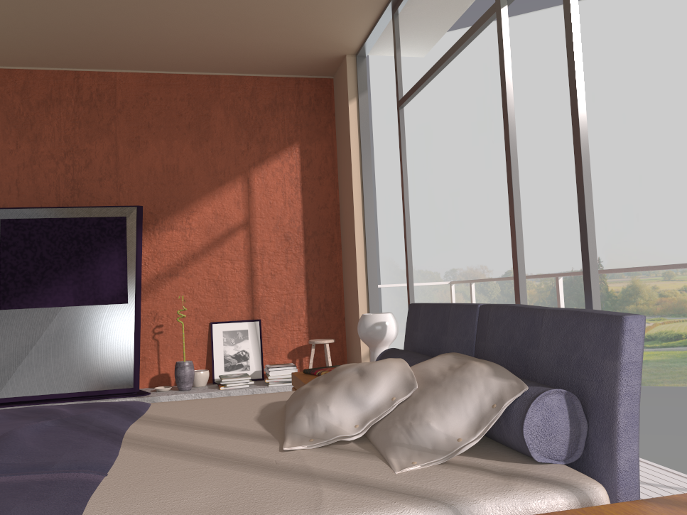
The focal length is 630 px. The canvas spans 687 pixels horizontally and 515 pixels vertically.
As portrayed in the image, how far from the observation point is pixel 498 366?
1.83 metres

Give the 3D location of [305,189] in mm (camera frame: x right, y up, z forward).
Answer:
(-362, 656, 6063)

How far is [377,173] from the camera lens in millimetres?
24049

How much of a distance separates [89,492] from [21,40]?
15.1 ft

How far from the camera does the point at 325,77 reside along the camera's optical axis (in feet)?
20.3

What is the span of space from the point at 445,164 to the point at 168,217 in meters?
18.1

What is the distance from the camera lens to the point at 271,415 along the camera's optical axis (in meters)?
2.44

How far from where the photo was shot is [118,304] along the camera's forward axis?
5.21 meters

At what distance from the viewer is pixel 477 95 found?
73.4ft

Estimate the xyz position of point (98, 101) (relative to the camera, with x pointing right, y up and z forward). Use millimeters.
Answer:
(-2214, 1406, 5707)

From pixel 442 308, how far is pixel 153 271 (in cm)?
369

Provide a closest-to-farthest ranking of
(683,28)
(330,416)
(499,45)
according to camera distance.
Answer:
(330,416) < (499,45) < (683,28)

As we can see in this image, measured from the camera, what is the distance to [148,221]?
5.73 metres

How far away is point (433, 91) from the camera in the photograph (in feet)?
75.9

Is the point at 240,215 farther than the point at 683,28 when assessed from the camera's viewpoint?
No

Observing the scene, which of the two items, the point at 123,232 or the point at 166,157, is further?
the point at 166,157

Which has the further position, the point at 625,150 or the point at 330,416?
the point at 625,150

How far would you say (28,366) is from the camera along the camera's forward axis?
501cm

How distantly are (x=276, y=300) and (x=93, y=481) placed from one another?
431cm

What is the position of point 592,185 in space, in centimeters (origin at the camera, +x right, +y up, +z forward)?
(816, 235, 2051)

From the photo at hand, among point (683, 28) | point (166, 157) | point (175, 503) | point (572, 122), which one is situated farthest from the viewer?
point (683, 28)

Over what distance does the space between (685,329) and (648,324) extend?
1.01 meters

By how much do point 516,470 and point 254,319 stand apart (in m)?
4.52
